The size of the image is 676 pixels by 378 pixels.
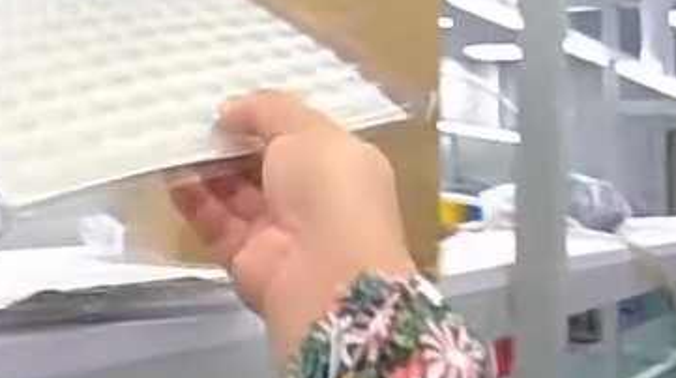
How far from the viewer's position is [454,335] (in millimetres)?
341

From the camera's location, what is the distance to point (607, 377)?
2808 millimetres

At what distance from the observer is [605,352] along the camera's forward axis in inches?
112.73

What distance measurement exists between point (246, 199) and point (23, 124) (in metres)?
0.089

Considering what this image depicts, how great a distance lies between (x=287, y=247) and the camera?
0.390 m

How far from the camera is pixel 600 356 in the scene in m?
2.866

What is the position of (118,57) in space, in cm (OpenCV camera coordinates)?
(-9.3, -5.6, 48.2)

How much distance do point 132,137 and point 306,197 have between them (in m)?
0.081

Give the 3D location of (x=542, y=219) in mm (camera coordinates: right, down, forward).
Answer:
(173, 26, 972)

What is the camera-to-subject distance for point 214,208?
0.443 metres

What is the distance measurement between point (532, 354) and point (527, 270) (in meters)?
0.073

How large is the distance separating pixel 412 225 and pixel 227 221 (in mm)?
347

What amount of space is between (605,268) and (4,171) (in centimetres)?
107.5

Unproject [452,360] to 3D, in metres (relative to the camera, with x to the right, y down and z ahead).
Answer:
(0.033, 0.049, 0.331)

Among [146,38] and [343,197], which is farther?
[146,38]

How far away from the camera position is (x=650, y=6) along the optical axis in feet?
7.874

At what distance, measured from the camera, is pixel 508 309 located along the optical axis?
985 millimetres

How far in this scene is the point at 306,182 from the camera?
0.398 meters

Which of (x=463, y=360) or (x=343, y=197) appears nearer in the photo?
(x=463, y=360)

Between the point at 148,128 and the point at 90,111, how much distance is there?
24mm

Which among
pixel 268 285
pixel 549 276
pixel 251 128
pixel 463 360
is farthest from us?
pixel 549 276

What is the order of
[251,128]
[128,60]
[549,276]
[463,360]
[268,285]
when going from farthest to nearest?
[549,276] > [128,60] > [251,128] > [268,285] > [463,360]

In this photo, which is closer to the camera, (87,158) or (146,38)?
(87,158)
